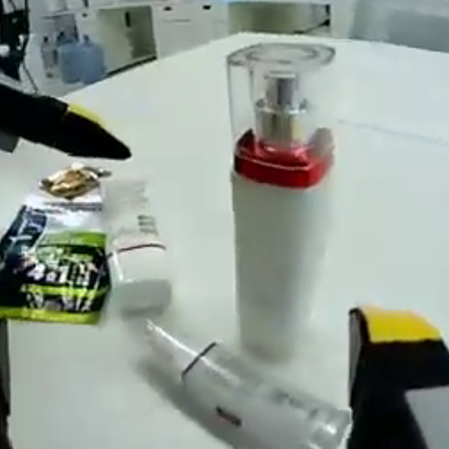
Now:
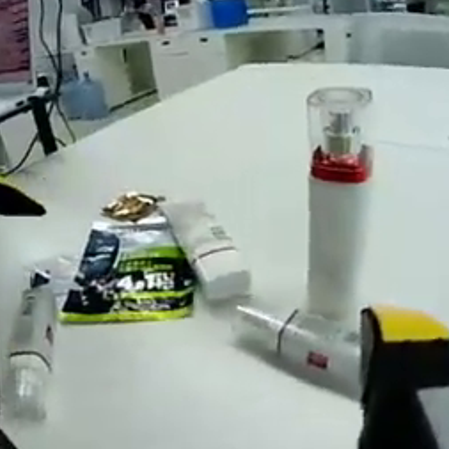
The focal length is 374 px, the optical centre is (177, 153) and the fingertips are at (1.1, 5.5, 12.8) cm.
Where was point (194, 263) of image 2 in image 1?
[110, 258]
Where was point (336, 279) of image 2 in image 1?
[274, 308]
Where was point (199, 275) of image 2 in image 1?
[112, 275]
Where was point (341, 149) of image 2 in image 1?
[282, 134]
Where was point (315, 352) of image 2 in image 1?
[224, 408]
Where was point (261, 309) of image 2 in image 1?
[175, 332]
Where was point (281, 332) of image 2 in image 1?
[188, 369]
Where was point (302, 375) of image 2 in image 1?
[209, 425]
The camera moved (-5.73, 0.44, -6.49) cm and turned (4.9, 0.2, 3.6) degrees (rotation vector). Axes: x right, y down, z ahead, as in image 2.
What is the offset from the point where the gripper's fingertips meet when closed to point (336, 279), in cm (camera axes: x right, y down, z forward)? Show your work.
In image 1: (274, 308)
Lens distortion: significant, but it mostly cancels in the depth
Without the rotation = (274, 308) rotated by (-4.9, -0.2, -3.6) degrees = (287, 340)
Shift in y = 340 - 279 = 61 px
Pixels from centre = 340 - 153 = 187 px
Depth = (focal length · move down - pixels from centre · move ahead) / shift = (374 · 0.44 - 187 · (-6.49)) / 61 = (164.56 - (-1213.63)) / 61 = 1378.19 / 61 = 22.6 cm
Right of the camera ≈ 10.7 cm
Down from the camera ≈ 8.5 cm
Offset = (right, down, depth) - fingertips = (10.7, 8.5, 22.6) - (1.1, 5.5, 12.8) = (9.6, 3.0, 9.8) cm
Between the fingers? no
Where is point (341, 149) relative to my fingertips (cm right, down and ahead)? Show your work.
In image 1: (282, 134)
Lens distortion: too large to triangulate
Depth ≈ 20.6 cm
Right of the camera ≈ 9.7 cm
Down from the camera ≈ -0.2 cm
Offset = (right, down, depth) - fingertips = (9.7, -0.2, 20.6) - (1.1, 5.5, 12.8) = (8.6, -5.7, 7.8) cm
Between the fingers? no
